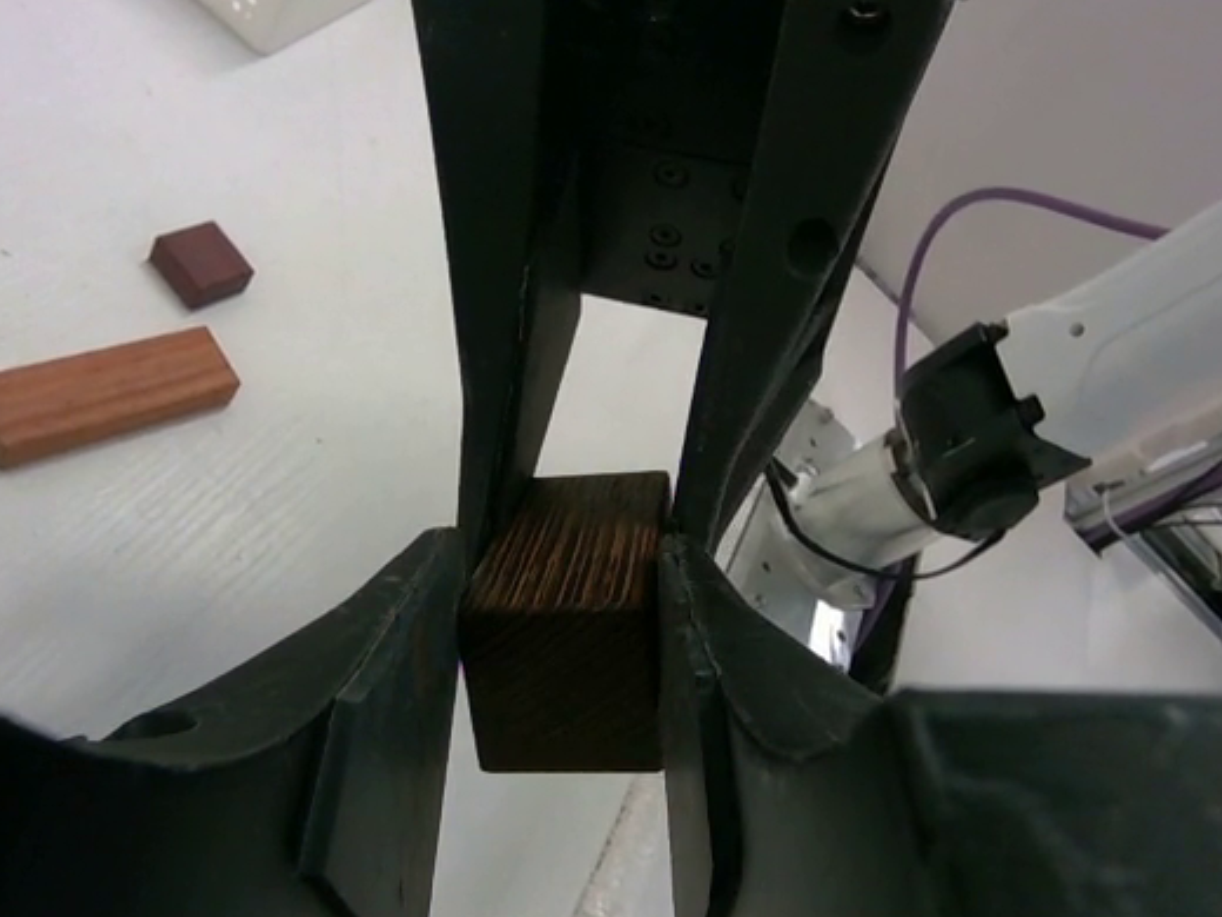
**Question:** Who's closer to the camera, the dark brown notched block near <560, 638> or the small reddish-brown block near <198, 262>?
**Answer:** The dark brown notched block.

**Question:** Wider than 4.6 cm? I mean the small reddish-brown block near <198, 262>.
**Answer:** No.

